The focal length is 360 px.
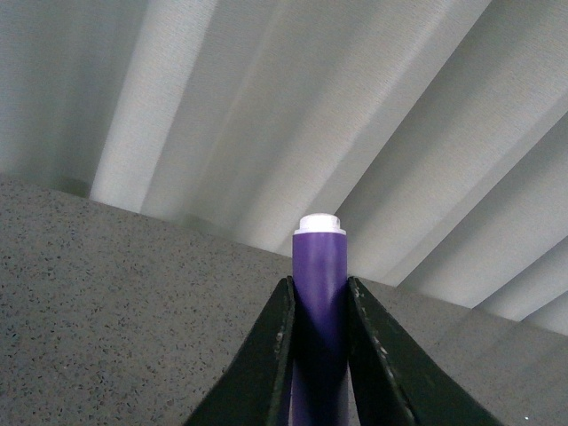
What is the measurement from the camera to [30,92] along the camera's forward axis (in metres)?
0.284

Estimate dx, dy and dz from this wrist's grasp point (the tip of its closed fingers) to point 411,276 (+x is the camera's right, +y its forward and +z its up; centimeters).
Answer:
(18.3, 43.3, -6.7)

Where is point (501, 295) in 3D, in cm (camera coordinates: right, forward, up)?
(35.8, 57.8, -12.7)

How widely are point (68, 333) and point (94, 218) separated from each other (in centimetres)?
12.1

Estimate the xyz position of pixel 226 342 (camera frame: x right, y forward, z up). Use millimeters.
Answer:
(-46, 284, -99)

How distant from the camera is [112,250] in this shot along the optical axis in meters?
0.298

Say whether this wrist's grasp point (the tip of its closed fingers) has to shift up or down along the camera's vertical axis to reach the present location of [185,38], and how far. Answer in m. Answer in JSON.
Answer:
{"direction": "up", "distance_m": 0.150}

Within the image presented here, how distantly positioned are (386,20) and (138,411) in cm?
33.3

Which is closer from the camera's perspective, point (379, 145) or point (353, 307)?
point (353, 307)

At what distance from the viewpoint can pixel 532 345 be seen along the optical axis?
0.584 meters

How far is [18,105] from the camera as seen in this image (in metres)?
0.284

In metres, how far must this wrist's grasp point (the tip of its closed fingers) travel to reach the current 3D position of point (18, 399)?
0.188

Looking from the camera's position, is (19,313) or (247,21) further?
(247,21)

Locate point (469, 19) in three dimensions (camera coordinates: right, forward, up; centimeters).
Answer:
(15.3, 28.9, 16.4)

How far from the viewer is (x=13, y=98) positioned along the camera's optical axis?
27.9 centimetres

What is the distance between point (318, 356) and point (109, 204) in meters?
0.316

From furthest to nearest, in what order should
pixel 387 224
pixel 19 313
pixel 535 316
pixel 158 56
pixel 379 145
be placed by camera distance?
pixel 535 316 → pixel 387 224 → pixel 379 145 → pixel 158 56 → pixel 19 313

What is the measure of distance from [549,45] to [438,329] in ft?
1.133

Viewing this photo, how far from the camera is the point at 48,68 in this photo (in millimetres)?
281

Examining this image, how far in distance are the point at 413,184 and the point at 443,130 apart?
0.065 m

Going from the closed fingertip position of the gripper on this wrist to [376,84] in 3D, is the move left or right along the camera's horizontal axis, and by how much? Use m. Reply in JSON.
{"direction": "right", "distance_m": 0.069}

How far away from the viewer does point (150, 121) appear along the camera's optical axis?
11.44 inches

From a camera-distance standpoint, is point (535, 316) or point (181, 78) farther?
point (535, 316)

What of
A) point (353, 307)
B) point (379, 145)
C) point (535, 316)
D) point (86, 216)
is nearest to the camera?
point (353, 307)

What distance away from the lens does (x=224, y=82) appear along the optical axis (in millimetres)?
295

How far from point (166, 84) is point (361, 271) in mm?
329

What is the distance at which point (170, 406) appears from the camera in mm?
222
